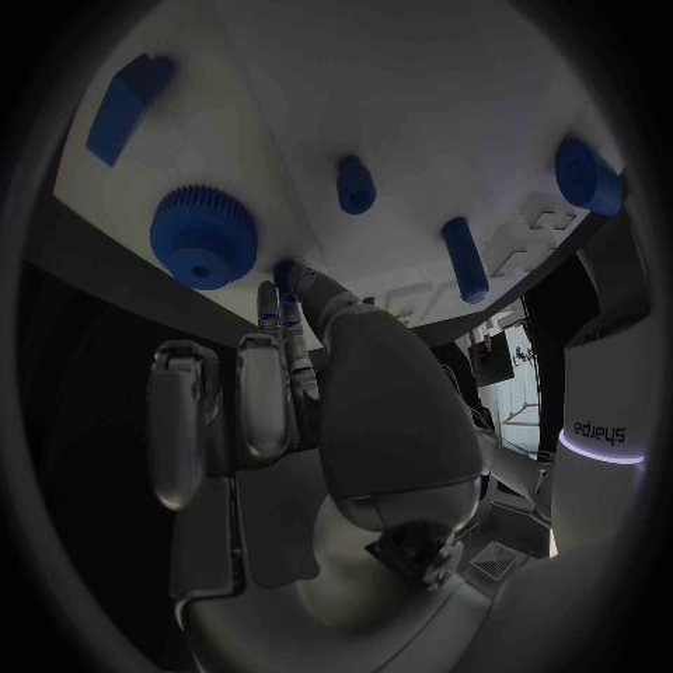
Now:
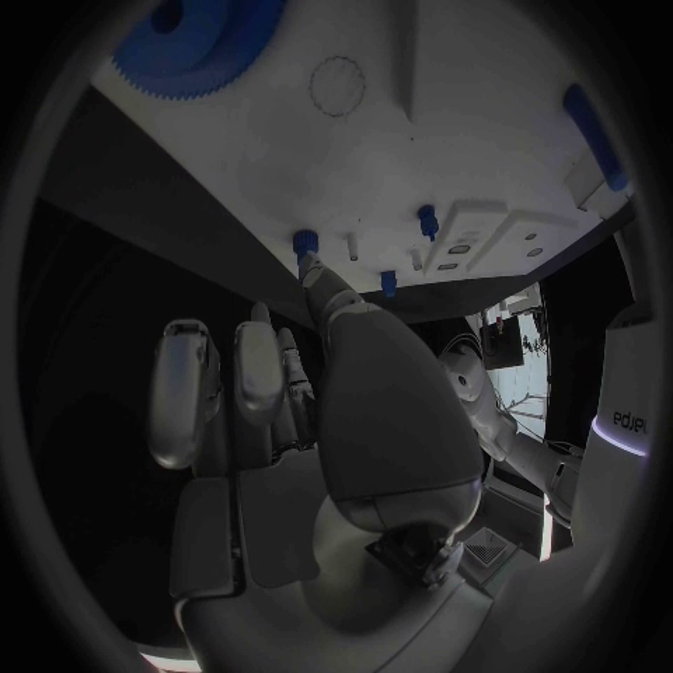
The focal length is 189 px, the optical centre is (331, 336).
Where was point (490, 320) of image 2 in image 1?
[477, 339]
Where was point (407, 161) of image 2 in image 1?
[342, 284]
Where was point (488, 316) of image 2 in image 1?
[476, 335]
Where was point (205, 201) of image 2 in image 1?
[217, 308]
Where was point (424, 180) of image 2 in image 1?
[358, 288]
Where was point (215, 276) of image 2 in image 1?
[222, 342]
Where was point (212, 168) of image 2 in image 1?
[222, 299]
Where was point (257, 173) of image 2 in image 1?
[250, 300]
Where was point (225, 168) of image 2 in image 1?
[230, 299]
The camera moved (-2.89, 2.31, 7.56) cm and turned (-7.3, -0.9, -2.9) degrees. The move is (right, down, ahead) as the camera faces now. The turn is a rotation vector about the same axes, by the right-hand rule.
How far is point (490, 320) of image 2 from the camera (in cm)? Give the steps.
In image 1: (477, 339)
Lens distortion: too large to triangulate
Estimated depth ≈ 131.2 cm
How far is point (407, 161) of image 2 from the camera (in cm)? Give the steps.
In image 1: (342, 284)
Lens distortion: too large to triangulate
Estimated depth ≈ 8.7 cm
